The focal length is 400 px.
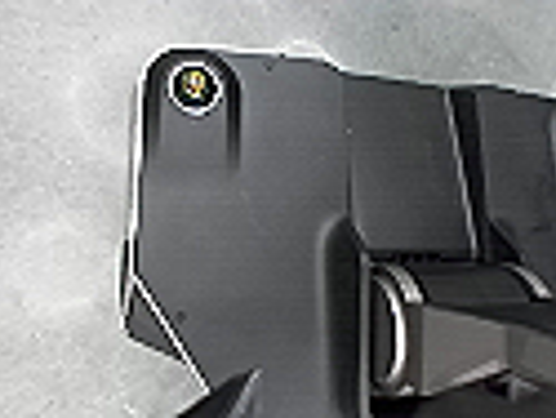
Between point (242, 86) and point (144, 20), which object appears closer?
point (242, 86)

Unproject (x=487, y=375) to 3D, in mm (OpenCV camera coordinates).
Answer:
(157, 126, 290)

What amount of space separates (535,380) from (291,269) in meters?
0.240

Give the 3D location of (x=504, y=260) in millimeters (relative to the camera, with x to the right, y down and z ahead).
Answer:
(283, 64, 480)

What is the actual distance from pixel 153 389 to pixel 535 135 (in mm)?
722

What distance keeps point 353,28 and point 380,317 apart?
2.080 ft

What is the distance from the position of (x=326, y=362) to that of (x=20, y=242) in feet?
1.760

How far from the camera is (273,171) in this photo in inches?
17.50

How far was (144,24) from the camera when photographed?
2.346 feet

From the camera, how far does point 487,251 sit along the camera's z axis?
49.9 cm

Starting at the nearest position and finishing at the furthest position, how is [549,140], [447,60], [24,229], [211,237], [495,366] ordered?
[495,366] < [211,237] < [549,140] < [24,229] < [447,60]

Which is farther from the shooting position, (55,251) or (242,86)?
(55,251)

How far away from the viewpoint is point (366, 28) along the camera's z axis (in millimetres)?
811

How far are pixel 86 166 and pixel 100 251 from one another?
0.141 m

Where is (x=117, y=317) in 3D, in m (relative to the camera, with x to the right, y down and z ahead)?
(-0.264, 0.182, 0.699)

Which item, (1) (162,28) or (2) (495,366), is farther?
(1) (162,28)

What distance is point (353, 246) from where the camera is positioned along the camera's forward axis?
17.00 inches

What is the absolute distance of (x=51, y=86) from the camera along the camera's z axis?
68.8cm

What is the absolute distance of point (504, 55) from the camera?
889mm

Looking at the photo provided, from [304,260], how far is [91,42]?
21.39 inches

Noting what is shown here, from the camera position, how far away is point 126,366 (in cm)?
70.2

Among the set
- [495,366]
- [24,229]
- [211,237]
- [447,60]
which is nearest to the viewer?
[495,366]

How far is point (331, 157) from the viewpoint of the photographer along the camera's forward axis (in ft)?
1.504
